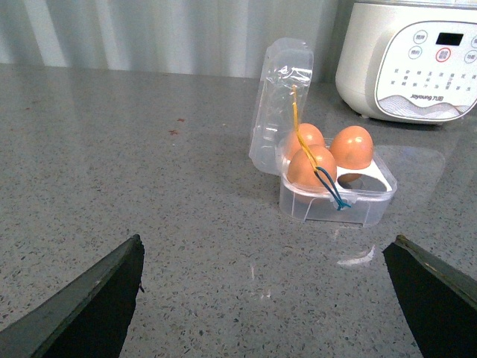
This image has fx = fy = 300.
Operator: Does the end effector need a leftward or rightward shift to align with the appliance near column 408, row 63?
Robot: Right, judging by the image.
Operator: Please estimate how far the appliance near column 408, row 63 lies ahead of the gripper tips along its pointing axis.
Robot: About 36.2 cm along the axis.
